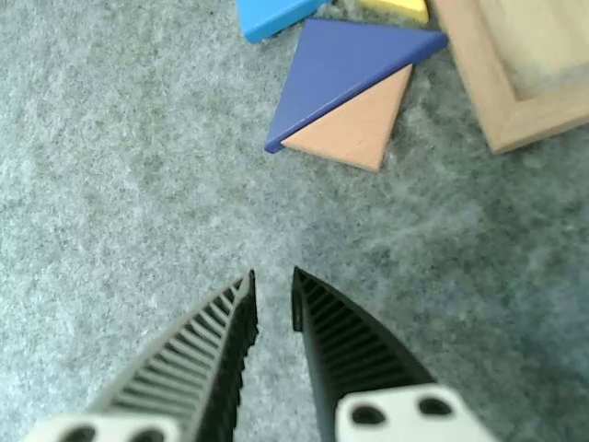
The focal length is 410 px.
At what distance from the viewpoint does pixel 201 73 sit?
172 millimetres

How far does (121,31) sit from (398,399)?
196mm

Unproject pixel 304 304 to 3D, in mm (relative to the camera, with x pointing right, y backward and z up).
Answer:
(3, -109, -21)

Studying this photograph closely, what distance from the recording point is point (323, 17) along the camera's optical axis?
0.145m

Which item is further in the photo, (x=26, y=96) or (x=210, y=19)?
(x=26, y=96)

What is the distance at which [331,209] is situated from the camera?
5.67 inches

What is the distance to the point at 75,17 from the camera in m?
0.208

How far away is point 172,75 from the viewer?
17.8 centimetres

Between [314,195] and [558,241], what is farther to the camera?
[314,195]

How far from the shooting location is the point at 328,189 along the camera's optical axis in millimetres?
145

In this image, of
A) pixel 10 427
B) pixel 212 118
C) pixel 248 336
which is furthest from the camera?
pixel 10 427

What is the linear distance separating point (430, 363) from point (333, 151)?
0.240 ft

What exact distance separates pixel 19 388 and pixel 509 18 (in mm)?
260

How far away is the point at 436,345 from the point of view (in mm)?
127

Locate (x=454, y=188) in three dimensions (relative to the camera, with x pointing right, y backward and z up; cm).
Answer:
(5.0, -12.8, 1.1)

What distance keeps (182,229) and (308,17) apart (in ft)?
0.312

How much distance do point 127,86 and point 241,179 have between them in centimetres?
7.7

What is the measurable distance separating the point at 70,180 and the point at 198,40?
9.2 cm

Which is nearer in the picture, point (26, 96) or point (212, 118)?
point (212, 118)

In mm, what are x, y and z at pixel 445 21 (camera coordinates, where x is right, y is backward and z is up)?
(46, -124, 60)

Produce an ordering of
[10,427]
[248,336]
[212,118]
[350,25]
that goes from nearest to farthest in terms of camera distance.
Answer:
[248,336] < [350,25] < [212,118] < [10,427]

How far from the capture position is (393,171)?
13.6cm

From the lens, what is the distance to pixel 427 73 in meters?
0.132
